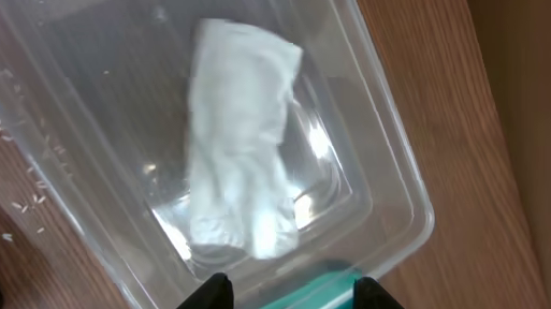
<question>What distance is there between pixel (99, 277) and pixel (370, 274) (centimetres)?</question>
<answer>approximately 24.1 cm</answer>
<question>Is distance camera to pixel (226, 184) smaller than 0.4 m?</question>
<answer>yep</answer>
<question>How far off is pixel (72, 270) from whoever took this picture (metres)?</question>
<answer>approximately 0.278 m</answer>
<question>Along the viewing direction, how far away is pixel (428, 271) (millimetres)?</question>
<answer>approximately 353 mm</answer>
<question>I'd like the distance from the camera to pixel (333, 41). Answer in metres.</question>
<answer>approximately 0.294 m</answer>
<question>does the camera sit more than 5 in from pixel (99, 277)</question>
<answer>yep</answer>
